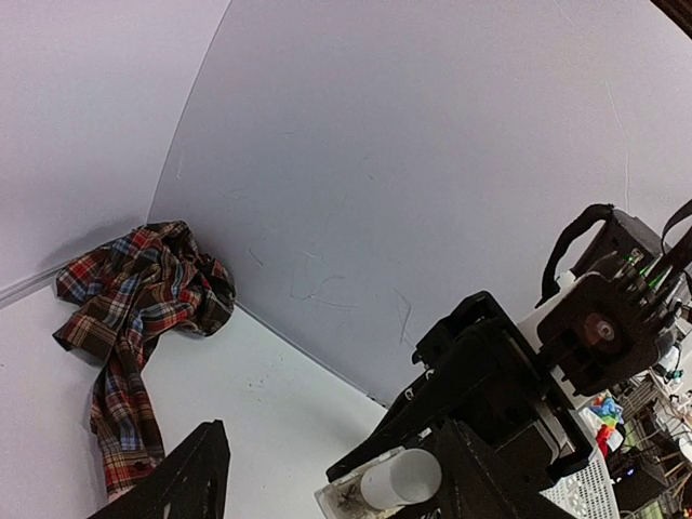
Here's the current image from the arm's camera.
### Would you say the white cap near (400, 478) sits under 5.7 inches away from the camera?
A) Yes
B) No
A

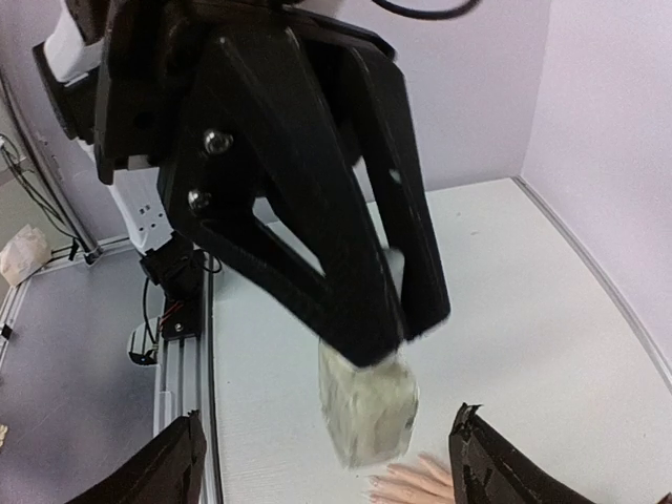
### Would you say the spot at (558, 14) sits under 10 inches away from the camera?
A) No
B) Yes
A

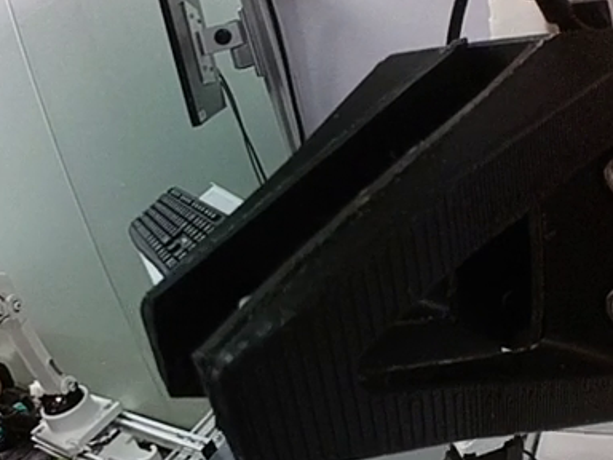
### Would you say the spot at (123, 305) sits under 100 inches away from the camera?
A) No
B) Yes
B

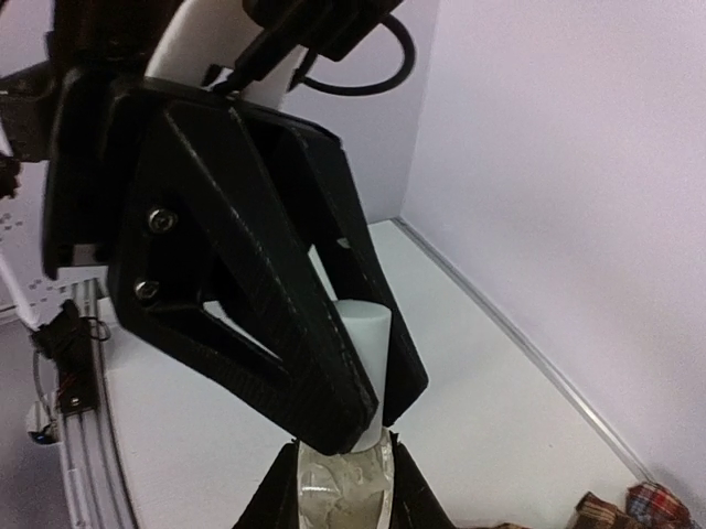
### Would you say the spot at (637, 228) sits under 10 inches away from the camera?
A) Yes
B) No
B

